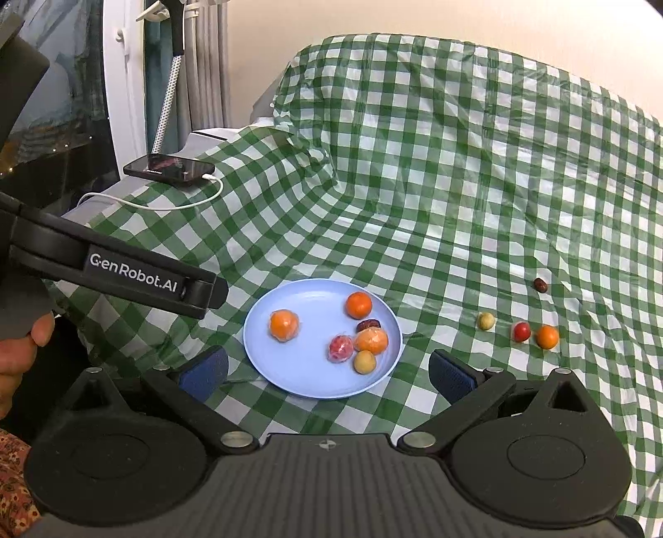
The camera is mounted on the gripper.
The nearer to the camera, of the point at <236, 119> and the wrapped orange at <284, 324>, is the wrapped orange at <284, 324>.
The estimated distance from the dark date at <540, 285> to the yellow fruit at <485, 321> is 18cm.
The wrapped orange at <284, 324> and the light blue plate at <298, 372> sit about 6cm from each other.
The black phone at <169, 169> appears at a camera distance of 42cm.
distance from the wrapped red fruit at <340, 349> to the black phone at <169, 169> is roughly 37cm
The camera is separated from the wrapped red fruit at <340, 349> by 36cm.
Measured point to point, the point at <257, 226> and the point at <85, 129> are 160cm apart.
